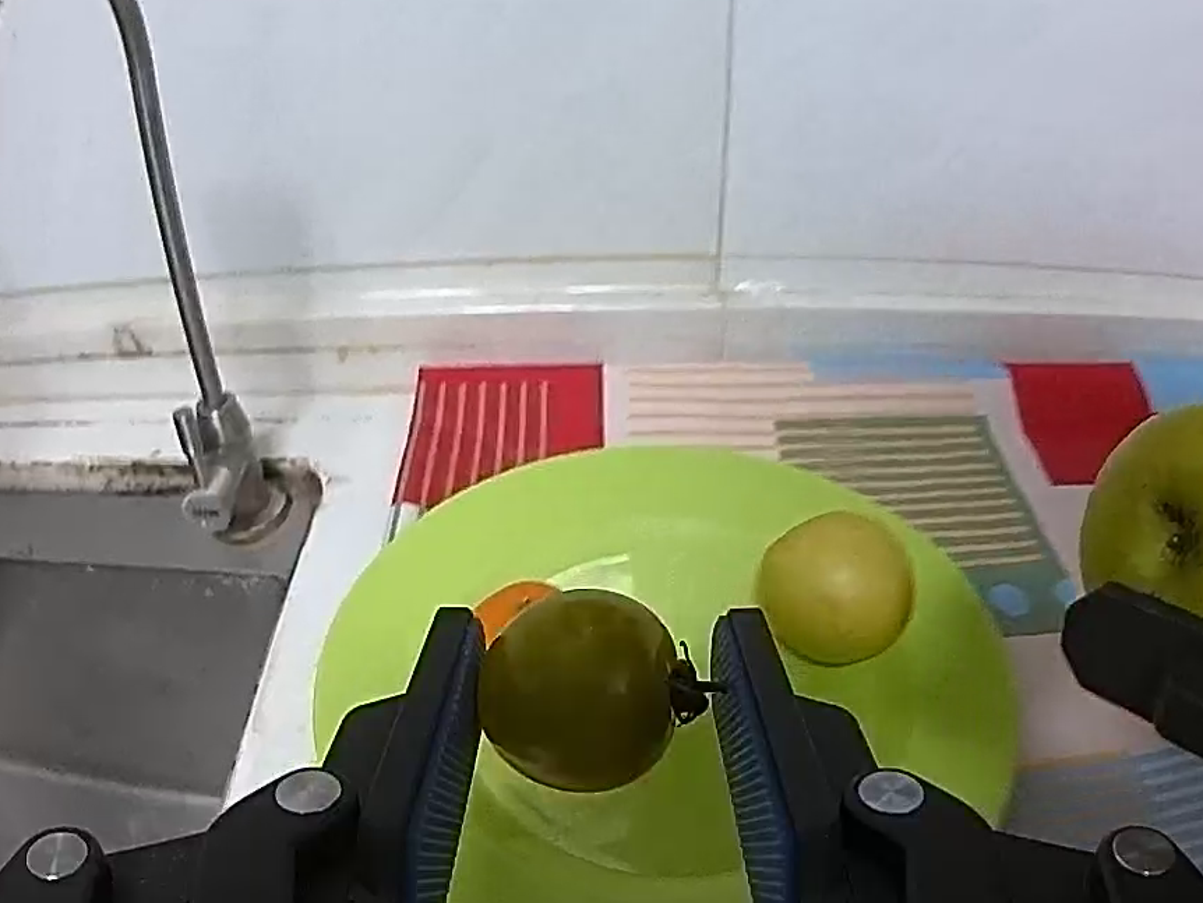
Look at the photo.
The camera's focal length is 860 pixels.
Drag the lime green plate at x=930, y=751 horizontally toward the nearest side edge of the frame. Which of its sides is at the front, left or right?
right

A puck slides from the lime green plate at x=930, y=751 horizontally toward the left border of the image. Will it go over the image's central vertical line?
yes

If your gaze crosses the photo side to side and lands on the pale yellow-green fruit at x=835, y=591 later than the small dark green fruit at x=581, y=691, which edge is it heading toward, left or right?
right

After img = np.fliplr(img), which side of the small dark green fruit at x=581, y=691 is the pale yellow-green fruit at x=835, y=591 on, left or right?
left

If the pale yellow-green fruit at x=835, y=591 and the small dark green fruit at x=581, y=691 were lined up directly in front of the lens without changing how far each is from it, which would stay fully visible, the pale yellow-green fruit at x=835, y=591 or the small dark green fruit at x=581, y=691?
the small dark green fruit

